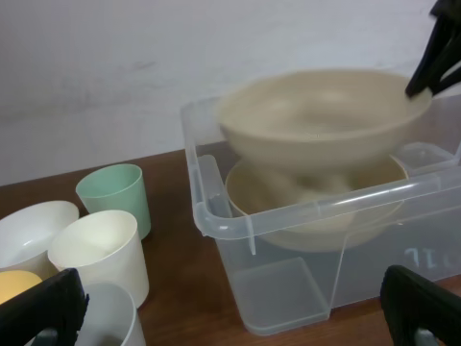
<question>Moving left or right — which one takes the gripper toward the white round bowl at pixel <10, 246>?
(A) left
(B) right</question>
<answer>(A)</answer>
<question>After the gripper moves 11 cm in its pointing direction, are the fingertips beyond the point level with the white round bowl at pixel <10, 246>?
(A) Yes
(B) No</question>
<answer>(B)</answer>
